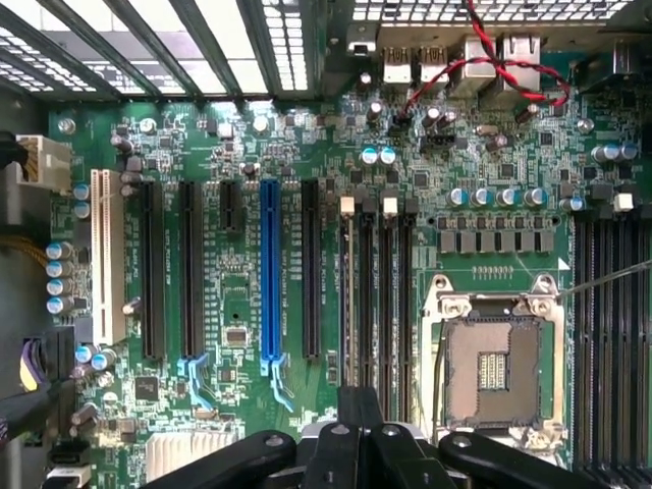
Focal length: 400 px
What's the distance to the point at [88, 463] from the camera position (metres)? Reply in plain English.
0.21 m, roughly.

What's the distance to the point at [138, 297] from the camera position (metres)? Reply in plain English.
0.21 m, roughly.

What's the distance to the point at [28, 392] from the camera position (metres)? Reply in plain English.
0.15 m, roughly.

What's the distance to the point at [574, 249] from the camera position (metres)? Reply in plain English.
0.21 m, roughly.

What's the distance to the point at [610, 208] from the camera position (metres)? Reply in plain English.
0.19 m, roughly.

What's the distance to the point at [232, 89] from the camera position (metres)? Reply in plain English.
0.19 m, roughly.

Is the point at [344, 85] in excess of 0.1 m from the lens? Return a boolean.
true

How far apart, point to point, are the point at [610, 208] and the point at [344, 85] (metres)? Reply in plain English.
~0.14 m

